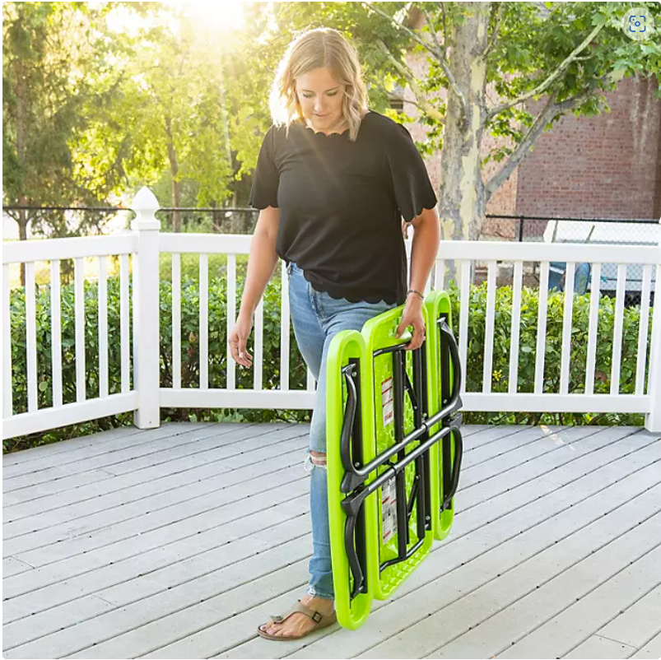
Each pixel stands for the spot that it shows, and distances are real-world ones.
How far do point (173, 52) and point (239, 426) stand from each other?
11.4 m

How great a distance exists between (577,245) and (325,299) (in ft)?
8.34

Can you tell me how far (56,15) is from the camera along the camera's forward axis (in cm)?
1456

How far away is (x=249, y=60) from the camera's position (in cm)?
988

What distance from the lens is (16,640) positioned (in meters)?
2.67

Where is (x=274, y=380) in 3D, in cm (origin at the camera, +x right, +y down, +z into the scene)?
(-32, 29, 522)

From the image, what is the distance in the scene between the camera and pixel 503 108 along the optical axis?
936 centimetres

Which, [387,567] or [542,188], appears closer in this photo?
[387,567]

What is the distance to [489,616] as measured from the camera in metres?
2.86

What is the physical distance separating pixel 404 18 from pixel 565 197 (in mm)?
6587

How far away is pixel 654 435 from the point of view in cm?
492

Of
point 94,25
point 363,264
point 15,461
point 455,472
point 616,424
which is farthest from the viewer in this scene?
point 94,25

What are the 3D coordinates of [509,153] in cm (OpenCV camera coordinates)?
(204, -201, 1048)

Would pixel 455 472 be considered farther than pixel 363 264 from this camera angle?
Yes

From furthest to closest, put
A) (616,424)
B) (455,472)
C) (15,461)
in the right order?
(616,424), (15,461), (455,472)

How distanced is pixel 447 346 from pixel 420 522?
0.59 m

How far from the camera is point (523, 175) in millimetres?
15133

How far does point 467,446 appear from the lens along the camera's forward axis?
4617mm

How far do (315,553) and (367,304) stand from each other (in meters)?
0.74

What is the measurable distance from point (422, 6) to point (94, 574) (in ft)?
22.9

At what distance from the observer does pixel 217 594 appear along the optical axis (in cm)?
298

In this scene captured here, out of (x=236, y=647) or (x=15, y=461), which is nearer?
(x=236, y=647)

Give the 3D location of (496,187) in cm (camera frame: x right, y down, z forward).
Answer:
(182, -156, 1009)
